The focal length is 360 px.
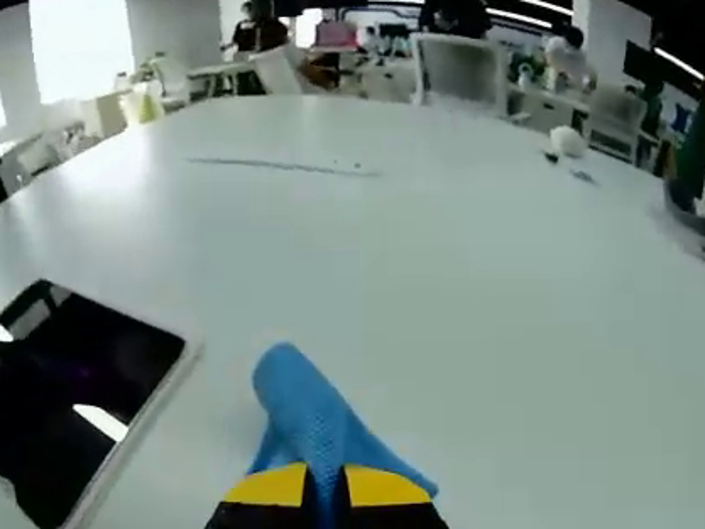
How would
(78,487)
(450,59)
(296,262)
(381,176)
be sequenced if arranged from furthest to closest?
(450,59)
(381,176)
(296,262)
(78,487)

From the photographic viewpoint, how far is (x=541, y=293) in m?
0.277

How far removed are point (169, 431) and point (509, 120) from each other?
1.670m

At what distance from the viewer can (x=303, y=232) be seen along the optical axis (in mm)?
333

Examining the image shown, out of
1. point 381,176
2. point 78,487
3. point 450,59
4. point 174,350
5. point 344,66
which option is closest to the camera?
point 78,487

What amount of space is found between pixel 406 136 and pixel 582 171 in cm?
37.2

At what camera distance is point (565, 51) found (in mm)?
2608

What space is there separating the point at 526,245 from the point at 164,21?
617.0 cm

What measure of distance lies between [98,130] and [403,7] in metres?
5.027

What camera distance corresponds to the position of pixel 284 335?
226mm

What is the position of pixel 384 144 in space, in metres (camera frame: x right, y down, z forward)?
(0.057, -0.203, 0.579)

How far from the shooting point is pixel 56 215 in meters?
0.387

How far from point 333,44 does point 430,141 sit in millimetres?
2395

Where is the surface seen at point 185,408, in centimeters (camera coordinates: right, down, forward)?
(-9.5, 8.1, 17.5)

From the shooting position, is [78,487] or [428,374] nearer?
[78,487]

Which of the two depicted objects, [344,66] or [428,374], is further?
[344,66]

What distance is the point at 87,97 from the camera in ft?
11.308

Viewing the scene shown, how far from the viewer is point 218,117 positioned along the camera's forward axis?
2.605 feet

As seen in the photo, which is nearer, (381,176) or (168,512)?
(168,512)

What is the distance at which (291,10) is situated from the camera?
306.3 centimetres

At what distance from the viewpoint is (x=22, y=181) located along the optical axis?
1.398 meters

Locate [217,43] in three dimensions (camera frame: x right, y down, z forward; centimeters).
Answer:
(-212.0, -386.1, 491.0)

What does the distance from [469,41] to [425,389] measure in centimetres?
152.8
